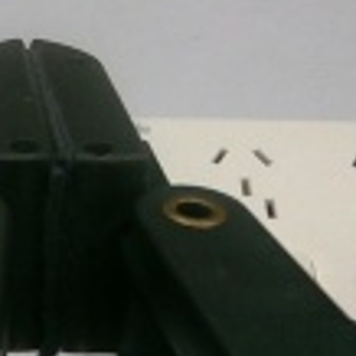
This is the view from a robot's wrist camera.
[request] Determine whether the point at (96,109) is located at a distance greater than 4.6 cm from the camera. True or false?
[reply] True.
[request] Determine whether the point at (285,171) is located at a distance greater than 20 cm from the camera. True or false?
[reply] True.
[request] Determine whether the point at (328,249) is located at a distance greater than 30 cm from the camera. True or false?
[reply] False.
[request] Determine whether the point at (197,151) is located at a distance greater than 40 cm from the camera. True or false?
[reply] False.
